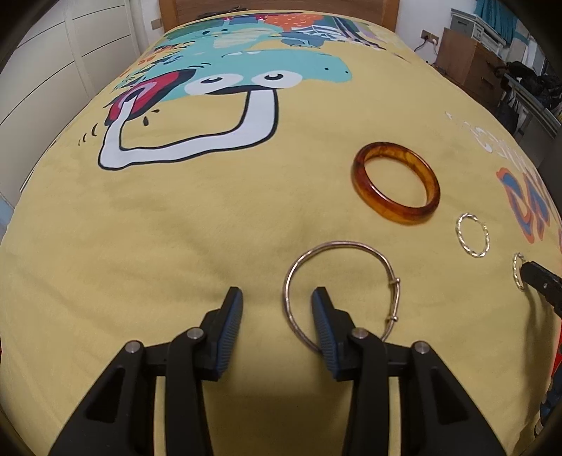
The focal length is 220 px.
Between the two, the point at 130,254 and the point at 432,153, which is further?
the point at 432,153

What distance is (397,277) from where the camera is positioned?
11.2 centimetres

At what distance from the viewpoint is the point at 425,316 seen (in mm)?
102

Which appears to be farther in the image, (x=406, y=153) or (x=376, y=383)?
(x=406, y=153)

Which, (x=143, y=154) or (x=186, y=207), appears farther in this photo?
(x=143, y=154)

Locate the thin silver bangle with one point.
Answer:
[337, 245]

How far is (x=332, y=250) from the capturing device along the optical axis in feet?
0.406

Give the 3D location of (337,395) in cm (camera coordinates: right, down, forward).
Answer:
(3.0, 8.2, 8.6)

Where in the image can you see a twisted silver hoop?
[472, 236]

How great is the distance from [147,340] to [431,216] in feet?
0.687

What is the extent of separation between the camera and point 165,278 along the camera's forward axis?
0.383 feet

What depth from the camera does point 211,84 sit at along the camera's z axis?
0.776 feet

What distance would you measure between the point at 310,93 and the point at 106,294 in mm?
276

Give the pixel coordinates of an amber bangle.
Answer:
(394, 210)

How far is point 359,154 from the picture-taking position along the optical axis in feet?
0.491

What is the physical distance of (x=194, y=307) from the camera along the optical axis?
0.109 metres

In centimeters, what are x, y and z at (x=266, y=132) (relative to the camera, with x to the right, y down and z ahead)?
(-1.0, -9.0, 17.2)

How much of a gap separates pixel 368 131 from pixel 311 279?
15.1cm

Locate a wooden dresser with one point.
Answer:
(467, 63)

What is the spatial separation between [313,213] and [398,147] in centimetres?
10.5

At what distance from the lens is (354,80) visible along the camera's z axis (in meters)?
0.252
